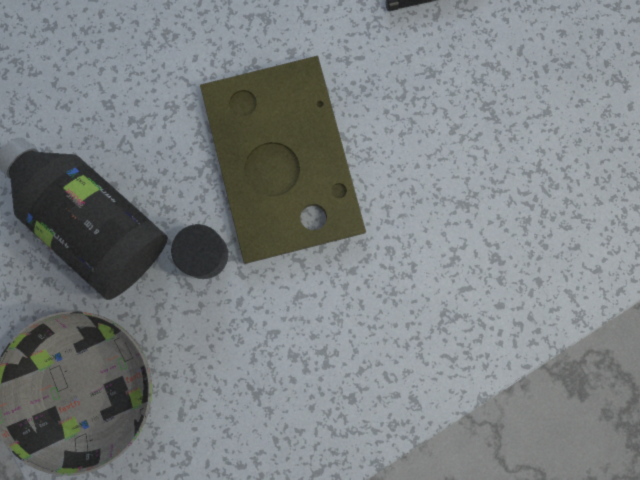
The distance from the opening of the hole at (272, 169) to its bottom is 0.5 centimeters.
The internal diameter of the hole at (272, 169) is 4.4 centimeters.
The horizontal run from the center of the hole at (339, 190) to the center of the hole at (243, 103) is 10.5 centimeters.
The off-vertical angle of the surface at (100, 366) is 90°.
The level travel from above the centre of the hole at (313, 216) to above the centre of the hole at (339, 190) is 2.9 centimeters.
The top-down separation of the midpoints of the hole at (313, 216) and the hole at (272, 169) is 5.0 centimeters.
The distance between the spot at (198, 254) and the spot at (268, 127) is 11.9 centimeters.
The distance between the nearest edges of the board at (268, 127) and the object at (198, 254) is 1.0 centimeters.
